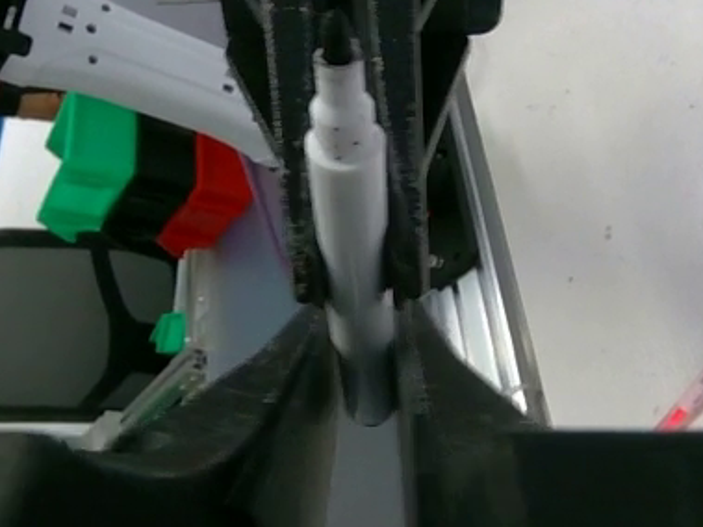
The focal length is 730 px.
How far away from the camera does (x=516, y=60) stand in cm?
57.3

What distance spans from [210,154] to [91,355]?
79.9cm

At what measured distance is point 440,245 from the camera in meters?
0.584

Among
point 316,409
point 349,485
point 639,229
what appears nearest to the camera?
point 316,409

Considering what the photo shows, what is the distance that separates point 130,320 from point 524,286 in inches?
49.69

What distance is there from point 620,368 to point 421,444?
39.1 centimetres

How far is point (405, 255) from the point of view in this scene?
0.101 metres

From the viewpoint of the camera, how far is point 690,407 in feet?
1.256

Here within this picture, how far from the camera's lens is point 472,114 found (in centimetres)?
60.7

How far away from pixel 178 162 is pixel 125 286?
825 mm

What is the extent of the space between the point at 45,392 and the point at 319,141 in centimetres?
152.7

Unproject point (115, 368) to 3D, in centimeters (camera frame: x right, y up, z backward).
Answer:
(-48.8, -21.6, -155.9)

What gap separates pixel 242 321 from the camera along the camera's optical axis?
0.894m

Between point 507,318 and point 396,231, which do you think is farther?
point 507,318

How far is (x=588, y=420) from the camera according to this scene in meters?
0.445

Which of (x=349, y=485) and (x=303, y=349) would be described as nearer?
(x=303, y=349)

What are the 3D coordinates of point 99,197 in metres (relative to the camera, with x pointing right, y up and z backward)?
(-0.301, 0.080, -0.885)

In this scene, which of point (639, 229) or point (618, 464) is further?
point (639, 229)

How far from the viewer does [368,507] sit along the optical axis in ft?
2.014

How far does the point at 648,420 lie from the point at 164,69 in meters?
0.362

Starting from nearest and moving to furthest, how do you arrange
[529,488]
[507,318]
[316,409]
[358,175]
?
1. [529,488]
2. [358,175]
3. [316,409]
4. [507,318]

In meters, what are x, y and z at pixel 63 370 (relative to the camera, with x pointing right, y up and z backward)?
(-0.575, -0.212, -1.507)

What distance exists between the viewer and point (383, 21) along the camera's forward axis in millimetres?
99
